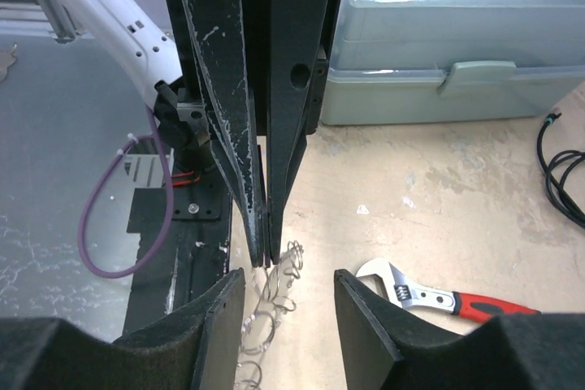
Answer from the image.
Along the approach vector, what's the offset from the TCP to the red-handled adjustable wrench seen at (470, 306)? 113 millimeters
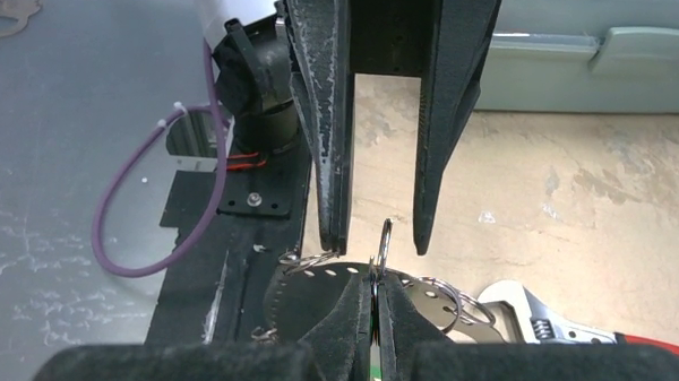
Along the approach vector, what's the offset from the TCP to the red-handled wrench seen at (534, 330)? 107 millimeters
